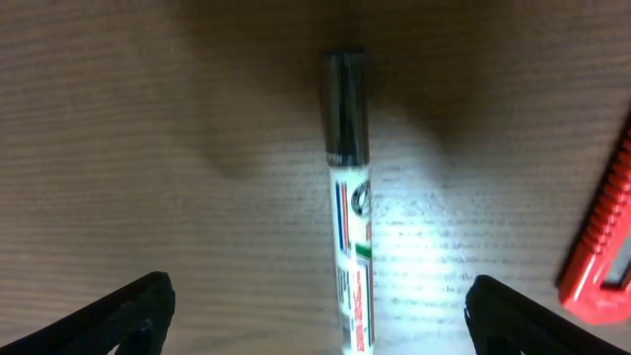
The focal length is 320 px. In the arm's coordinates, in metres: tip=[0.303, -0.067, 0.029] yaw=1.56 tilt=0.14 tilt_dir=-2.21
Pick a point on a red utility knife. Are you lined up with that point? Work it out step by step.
Red utility knife: pixel (601, 257)
Where the gripper would land: (326, 224)
Offset right in the picture ≈ 0.100 m
Offset up in the picture ≈ -0.001 m
Picture right, in the arm's axes = (cos(yaw), sin(yaw)) = (cos(1.56), sin(1.56)) = (0.011, 1.000)
Picture up, in the arm's axes = (-sin(yaw), cos(yaw)) = (-1.000, 0.011)
Move = offset right · picture right + offset up · picture up = 0.100 · (0.011, 1.000) + (-0.001) · (-1.000, 0.011) = (0.002, 0.100) m
Goal = tip + move = (0.303, -0.067) + (0.002, 0.100) = (0.305, 0.033) m
Distance to move = √(0.002² + 0.100²) = 0.100 m
Lined up (within 0.02 m)? 0.100 ≥ 0.02, so no
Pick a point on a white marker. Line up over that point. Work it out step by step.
White marker: pixel (351, 246)
Where the gripper would land: (326, 224)
Offset right in the picture ≈ 0.010 m
Offset up in the picture ≈ 0.000 m
Picture right, in the arm's axes = (cos(yaw), sin(yaw)) = (cos(1.56), sin(1.56)) = (0.011, 1.000)
Picture up, in the arm's axes = (-sin(yaw), cos(yaw)) = (-1.000, 0.011)
Move = offset right · picture right + offset up · picture up = 0.010 · (0.011, 1.000) + 0.000 · (-1.000, 0.011) = (0.000, 0.010) m
Goal = tip + move = (0.303, -0.067) + (0.000, 0.010) = (0.303, -0.057) m
Distance to move = √(0.000² + 0.010²) = 0.010 m
Lined up to begin with (within 0.02 m)? 0.010 < 0.02, so yes
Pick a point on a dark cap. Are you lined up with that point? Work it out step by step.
Dark cap: pixel (344, 104)
Where the gripper would land: (326, 224)
Offset right in the picture ≈ 0.005 m
Offset up in the picture ≈ 0.051 m
Picture right, in the arm's axes = (cos(yaw), sin(yaw)) = (cos(1.56), sin(1.56)) = (0.011, 1.000)
Picture up, in the arm's axes = (-sin(yaw), cos(yaw)) = (-1.000, 0.011)
Move = offset right · picture right + offset up · picture up = 0.005 · (0.011, 1.000) + 0.051 · (-1.000, 0.011) = (-0.051, 0.006) m
Goal = tip + move = (0.303, -0.067) + (-0.051, 0.006) = (0.252, -0.061) m
Distance to move = √((-0.051)² + 0.006²) = 0.051 m
Lined up (within 0.02 m)? 0.051 ≥ 0.02, so no
